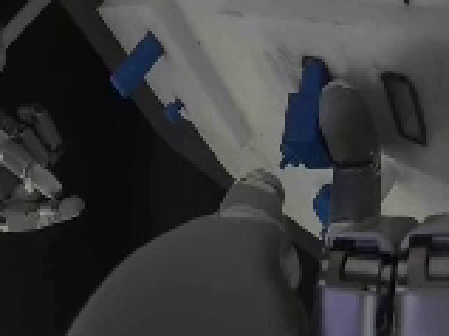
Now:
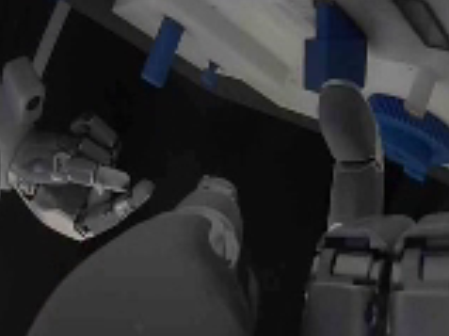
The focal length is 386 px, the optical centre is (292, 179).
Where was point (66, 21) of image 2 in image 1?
[46, 7]
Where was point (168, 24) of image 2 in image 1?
[149, 41]
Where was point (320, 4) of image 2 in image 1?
[310, 63]
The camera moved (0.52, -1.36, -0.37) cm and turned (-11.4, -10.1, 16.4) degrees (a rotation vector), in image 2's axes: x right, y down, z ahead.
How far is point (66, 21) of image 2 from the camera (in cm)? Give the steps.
Match in image 1: (46, 7)
Lens distortion: too large to triangulate
Depth by eye ≈ 97.0 cm
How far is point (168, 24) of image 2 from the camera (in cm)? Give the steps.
Match in image 1: (149, 41)
Lens distortion: too large to triangulate
Depth by eye ≈ 23.2 cm
